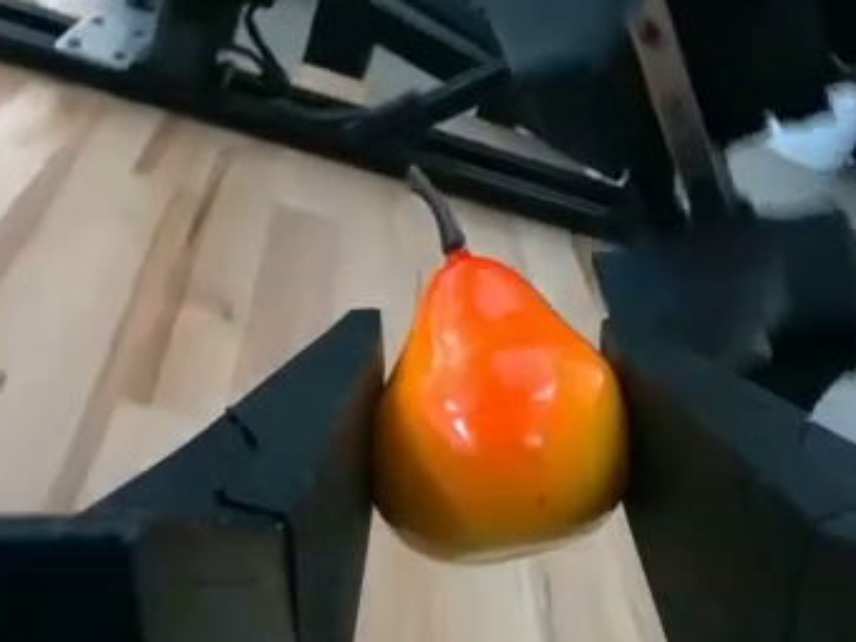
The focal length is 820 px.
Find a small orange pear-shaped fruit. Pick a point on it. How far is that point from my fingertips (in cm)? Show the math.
Where the fingertips would meet: pixel (493, 349), depth ≈ 11.0 cm
Small orange pear-shaped fruit: pixel (502, 429), depth ≈ 8.5 cm
Forward = object depth − fingertip depth = 8.5 − 11.0 = -2.5 cm
Right of the fingertips ≈ -0.1 cm
Down from the fingertips ≈ 0.4 cm
Straight-line distance = √(forward² + right² + down²) = √((-2.5)² + (-0.1)² + 0.4²) = 2.5 cm
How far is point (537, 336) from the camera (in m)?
0.092
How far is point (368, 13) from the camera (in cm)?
82.3
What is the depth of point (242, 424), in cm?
7.3
